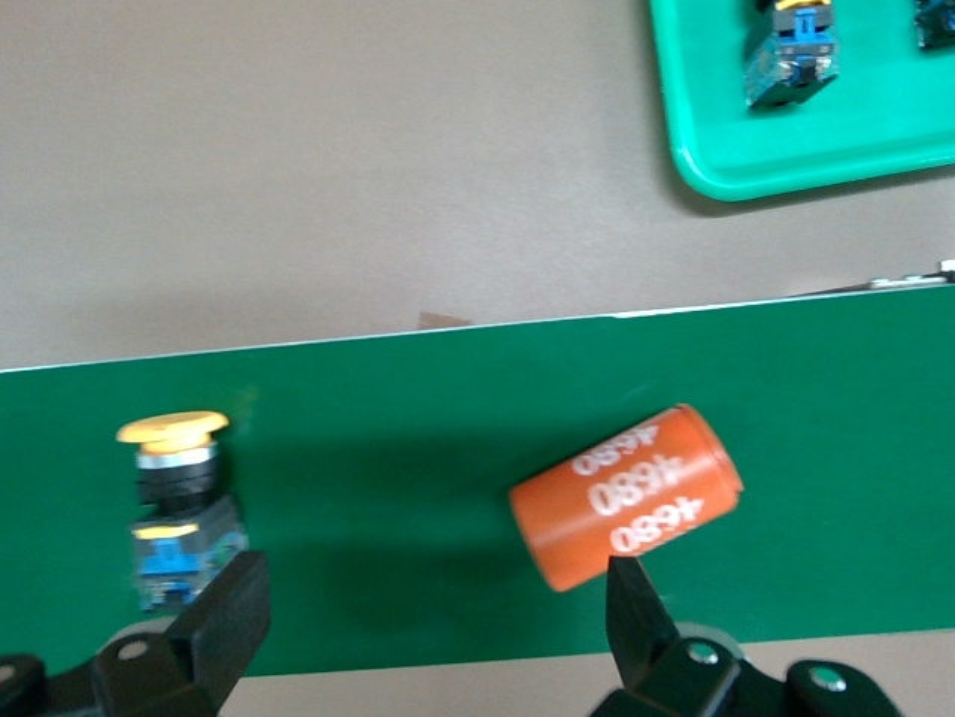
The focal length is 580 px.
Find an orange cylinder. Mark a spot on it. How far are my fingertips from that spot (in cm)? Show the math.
Where the fingertips would meet: pixel (443, 571), depth ≈ 16.4 cm
Orange cylinder: pixel (661, 478), depth ≈ 22.2 cm
Ahead = object depth - fingertip depth = 22.2 - 16.4 = 5.8 cm
Right of the fingertips ≈ 8.0 cm
Down from the fingertips ≈ -1.4 cm
Distance = √(ahead² + right² + down²) = √(5.8² + 8.0² + (-1.4)²) = 10.0 cm
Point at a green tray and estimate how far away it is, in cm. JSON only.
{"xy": [881, 120], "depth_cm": 30.5}
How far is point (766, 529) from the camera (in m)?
0.247
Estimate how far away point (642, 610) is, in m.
0.120
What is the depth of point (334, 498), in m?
0.252
